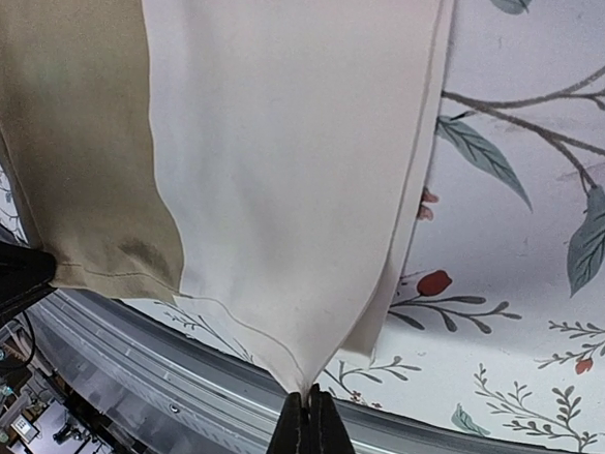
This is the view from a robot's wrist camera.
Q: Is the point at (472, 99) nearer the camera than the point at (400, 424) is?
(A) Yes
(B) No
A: (A) Yes
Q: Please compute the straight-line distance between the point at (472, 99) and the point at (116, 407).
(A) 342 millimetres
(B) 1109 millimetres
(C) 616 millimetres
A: (C) 616 millimetres
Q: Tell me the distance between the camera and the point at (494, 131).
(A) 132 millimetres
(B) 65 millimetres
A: (B) 65 millimetres
